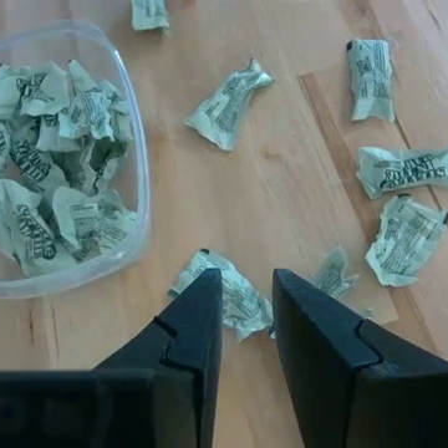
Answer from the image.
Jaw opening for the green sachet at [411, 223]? 2.9 cm
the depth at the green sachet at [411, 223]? 21.4 cm
